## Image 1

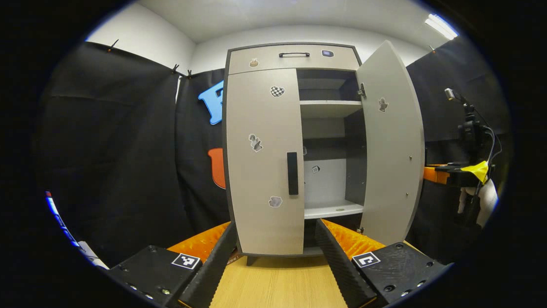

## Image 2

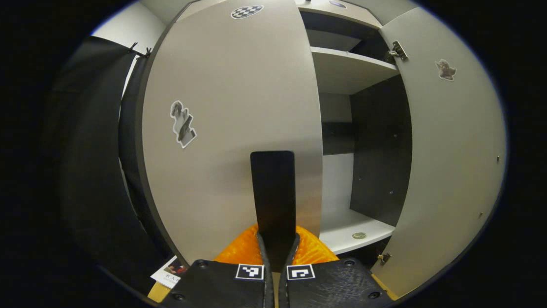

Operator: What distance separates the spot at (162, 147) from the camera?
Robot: Roughly 9.2 centimeters.
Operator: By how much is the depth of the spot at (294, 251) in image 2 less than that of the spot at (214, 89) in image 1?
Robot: 39.4 centimeters.
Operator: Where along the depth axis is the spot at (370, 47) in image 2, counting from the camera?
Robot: Roughly 13.6 centimeters.
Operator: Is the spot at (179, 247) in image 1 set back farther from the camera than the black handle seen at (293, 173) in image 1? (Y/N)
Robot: N.
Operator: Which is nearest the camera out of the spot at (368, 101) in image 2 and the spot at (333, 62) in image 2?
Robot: The spot at (333, 62) in image 2.
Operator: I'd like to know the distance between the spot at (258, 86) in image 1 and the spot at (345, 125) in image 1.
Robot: Roughly 23.8 centimeters.
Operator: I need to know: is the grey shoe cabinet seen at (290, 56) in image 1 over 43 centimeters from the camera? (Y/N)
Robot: N.
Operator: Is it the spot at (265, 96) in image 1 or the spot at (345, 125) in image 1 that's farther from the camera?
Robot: The spot at (345, 125) in image 1.
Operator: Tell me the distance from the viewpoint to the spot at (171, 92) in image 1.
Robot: Roughly 42.5 centimeters.
